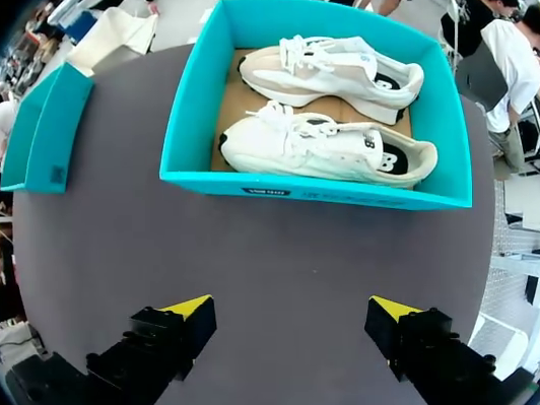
From the lens, the point at (115, 178) is about 34 cm away.
Comparing the point at (157, 237) and the point at (317, 66), the more distant object is the point at (157, 237).
Looking through the camera, the point at (401, 289) is about 31 cm away.
